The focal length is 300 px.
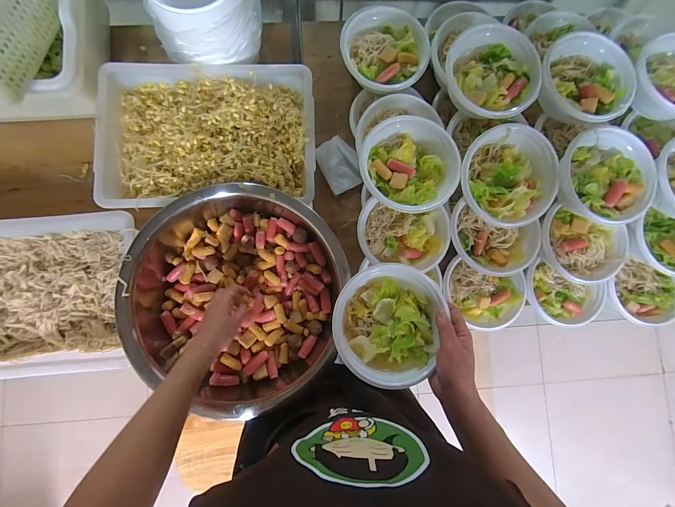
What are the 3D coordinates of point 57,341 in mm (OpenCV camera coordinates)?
(-550, 173, 589)

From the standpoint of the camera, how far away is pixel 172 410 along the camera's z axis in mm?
378

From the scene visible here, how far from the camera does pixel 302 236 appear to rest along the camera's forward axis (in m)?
0.57

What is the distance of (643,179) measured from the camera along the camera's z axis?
1.687 feet

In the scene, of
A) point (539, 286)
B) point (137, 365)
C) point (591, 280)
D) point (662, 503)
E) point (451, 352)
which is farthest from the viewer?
point (662, 503)

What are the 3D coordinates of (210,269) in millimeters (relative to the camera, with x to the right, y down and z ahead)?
(-247, 32, 583)

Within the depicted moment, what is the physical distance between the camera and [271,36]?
2.338ft

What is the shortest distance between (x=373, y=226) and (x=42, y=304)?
0.65m

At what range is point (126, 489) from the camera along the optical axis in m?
0.30

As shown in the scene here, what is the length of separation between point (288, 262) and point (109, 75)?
0.50 meters

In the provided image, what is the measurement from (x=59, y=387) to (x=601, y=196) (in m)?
2.36

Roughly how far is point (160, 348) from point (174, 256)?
7.05 inches

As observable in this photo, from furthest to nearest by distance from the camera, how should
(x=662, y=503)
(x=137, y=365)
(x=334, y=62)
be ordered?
(x=662, y=503) > (x=334, y=62) > (x=137, y=365)

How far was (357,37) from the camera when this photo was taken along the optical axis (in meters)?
0.60

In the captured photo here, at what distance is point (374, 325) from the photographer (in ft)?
1.44

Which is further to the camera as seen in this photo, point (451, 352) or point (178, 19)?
point (178, 19)

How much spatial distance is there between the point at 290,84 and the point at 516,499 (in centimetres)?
70.5

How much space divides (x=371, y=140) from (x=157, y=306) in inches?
19.57

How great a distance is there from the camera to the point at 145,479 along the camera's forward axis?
321 mm

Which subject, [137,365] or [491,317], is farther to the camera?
[491,317]

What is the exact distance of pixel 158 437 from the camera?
13.80 inches

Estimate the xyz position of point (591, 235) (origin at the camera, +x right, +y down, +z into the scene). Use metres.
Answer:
(0.489, -0.034, 0.577)

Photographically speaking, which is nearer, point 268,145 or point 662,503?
point 268,145
